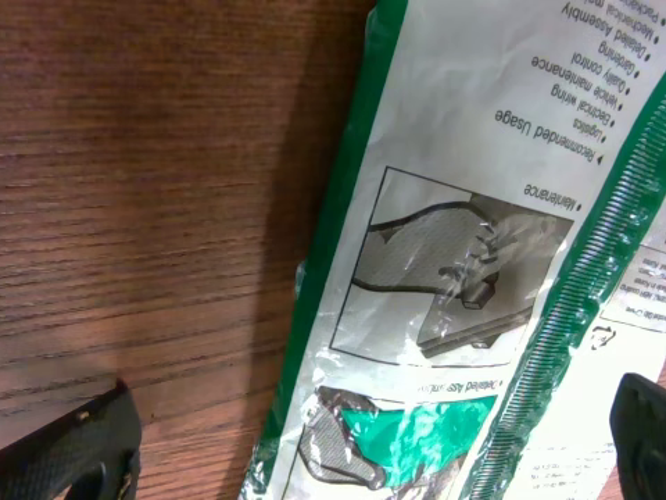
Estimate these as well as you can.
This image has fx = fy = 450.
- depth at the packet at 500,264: 9.8 cm
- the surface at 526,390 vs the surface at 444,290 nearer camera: the surface at 444,290
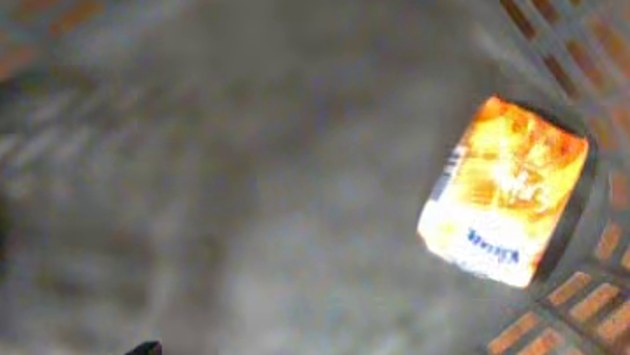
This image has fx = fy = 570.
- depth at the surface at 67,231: 29.4 cm
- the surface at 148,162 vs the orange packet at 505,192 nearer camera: the orange packet at 505,192
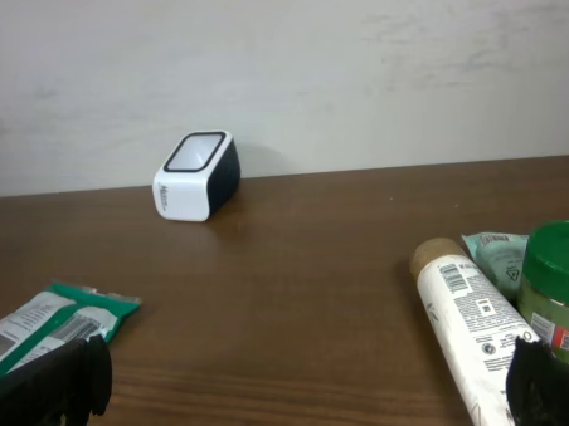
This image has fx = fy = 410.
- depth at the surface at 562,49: 50.5 cm
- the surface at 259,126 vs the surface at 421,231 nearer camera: the surface at 421,231
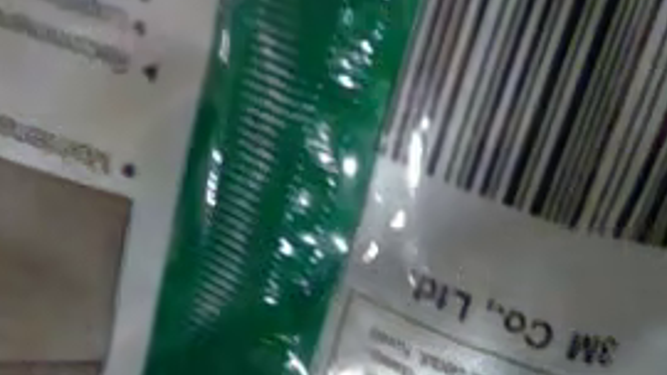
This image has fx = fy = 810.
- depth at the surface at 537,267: 8.4 cm
